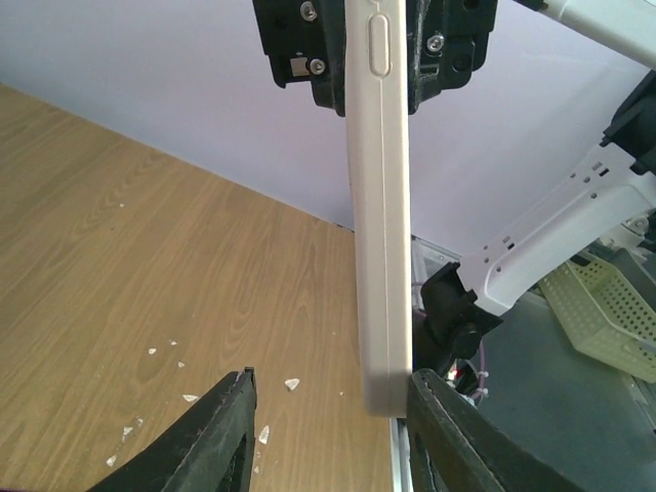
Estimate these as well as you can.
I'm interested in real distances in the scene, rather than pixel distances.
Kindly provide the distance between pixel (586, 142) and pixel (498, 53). 220 millimeters
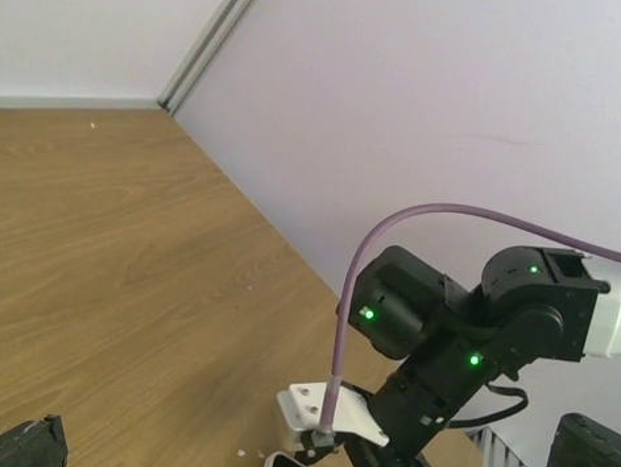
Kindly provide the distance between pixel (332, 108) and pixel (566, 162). 323 millimeters
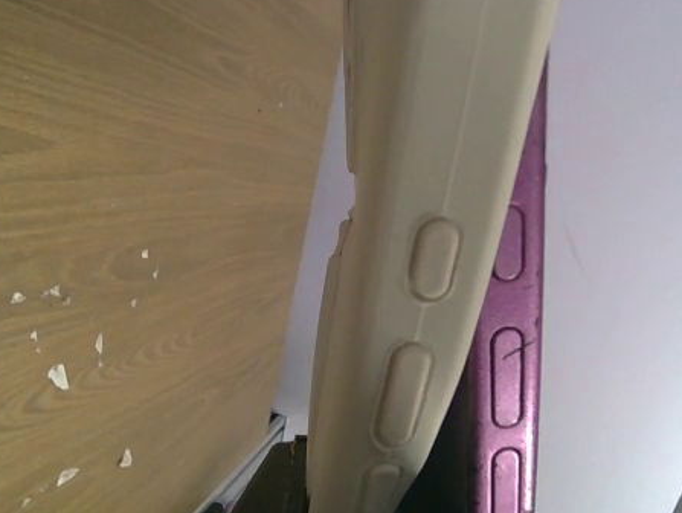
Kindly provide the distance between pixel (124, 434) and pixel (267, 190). 251 millimeters
